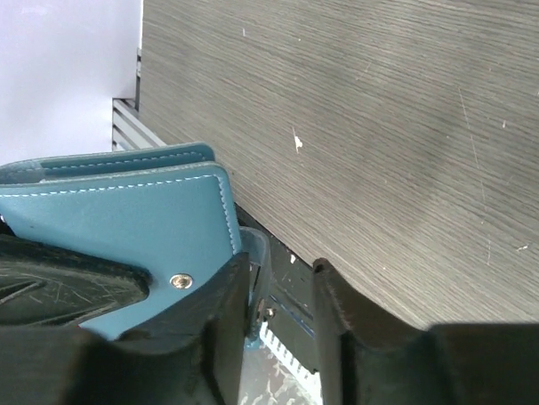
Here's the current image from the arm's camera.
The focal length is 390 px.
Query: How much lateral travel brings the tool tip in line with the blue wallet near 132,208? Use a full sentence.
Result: Centering the tool tip on the blue wallet near 132,208 calls for a sideways translation of 4.6 cm to the left.
